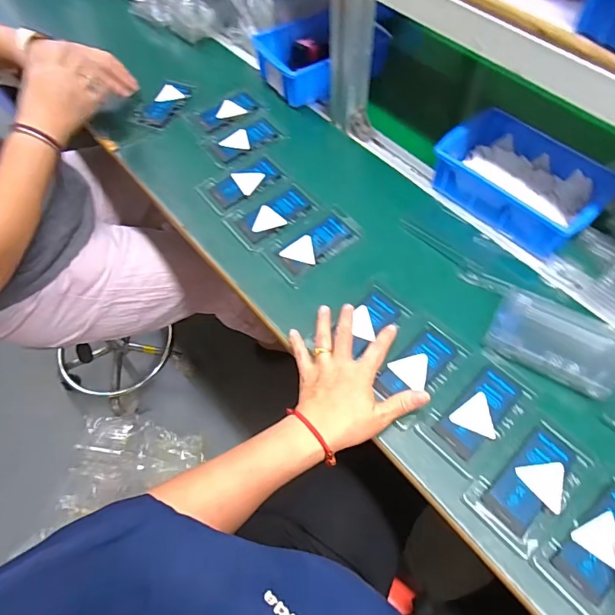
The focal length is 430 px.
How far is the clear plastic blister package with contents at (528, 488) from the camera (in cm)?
41.8
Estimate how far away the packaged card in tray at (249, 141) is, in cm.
67.0
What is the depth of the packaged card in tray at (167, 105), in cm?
71.6
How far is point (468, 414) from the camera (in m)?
0.447
